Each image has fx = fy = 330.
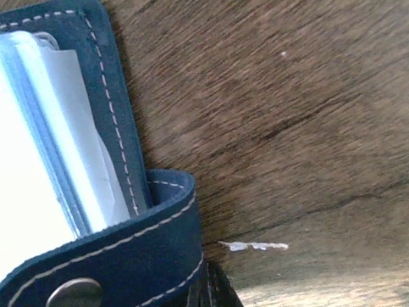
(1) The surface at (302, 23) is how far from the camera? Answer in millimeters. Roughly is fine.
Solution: I'd estimate 62 mm.
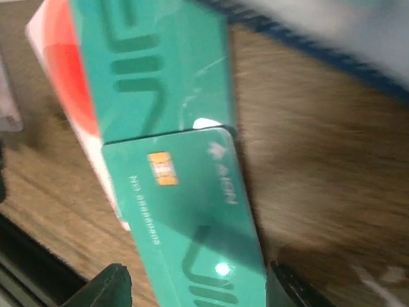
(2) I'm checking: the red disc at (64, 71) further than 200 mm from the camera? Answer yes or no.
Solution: No
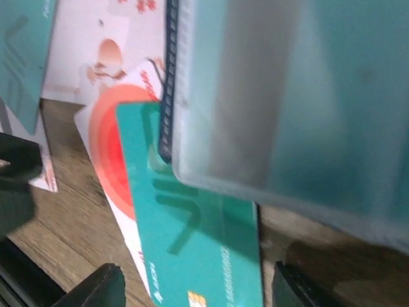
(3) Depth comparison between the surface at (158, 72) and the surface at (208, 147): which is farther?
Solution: The surface at (158, 72) sits farther back.
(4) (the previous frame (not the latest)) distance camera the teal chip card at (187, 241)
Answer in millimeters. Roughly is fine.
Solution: Around 110 mm.
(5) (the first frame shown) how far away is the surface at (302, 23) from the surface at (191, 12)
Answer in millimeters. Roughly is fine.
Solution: Just about 21 mm.
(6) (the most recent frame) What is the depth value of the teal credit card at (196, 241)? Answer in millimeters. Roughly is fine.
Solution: It's 113 mm away.
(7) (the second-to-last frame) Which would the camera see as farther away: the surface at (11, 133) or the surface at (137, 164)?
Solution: The surface at (11, 133).
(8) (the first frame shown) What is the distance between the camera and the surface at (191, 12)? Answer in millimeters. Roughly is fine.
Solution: 65 mm, roughly.
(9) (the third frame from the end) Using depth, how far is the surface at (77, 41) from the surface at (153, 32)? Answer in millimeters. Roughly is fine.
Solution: My estimate is 16 mm.
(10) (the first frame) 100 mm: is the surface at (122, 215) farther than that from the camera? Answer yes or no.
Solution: No
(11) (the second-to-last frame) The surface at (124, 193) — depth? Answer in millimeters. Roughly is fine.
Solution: Roughly 120 mm.
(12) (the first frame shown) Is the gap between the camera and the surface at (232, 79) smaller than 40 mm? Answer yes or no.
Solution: No
